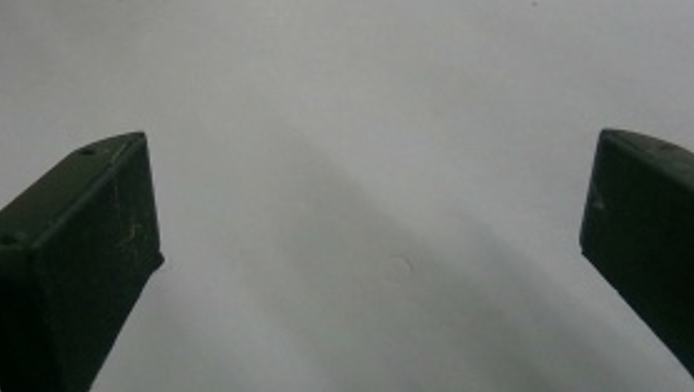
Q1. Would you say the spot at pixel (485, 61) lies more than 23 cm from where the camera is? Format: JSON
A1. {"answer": false}

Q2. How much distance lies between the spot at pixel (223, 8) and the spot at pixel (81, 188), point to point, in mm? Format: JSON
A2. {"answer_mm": 120}

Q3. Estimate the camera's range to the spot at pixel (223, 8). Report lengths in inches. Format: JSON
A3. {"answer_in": 7.0}

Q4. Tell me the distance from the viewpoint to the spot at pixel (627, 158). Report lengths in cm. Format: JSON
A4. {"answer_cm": 8.8}

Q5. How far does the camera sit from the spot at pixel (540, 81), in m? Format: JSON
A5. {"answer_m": 0.148}

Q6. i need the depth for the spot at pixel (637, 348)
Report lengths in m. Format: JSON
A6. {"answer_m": 0.116}

